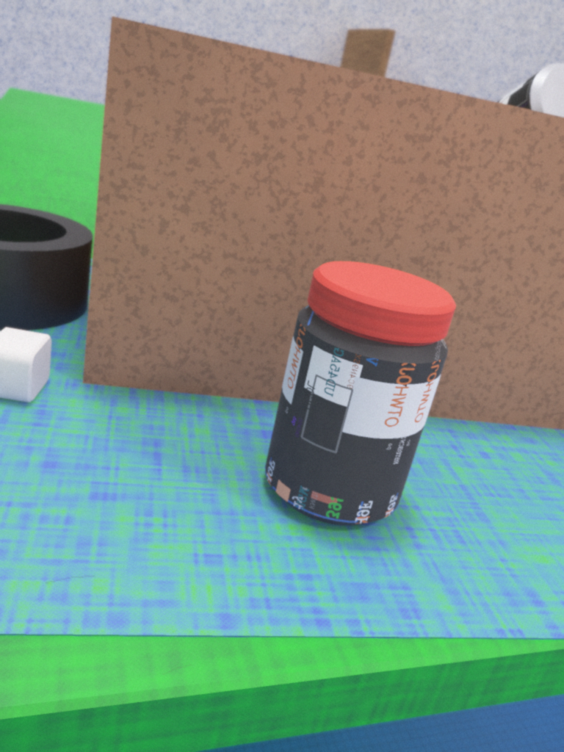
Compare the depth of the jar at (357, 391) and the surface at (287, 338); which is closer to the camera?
jar at (357, 391)

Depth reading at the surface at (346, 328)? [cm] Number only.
23.7

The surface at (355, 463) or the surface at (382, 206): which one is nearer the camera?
surface at (355, 463)

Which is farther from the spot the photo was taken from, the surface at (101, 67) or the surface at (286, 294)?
surface at (101, 67)

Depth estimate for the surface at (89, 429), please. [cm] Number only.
30.1

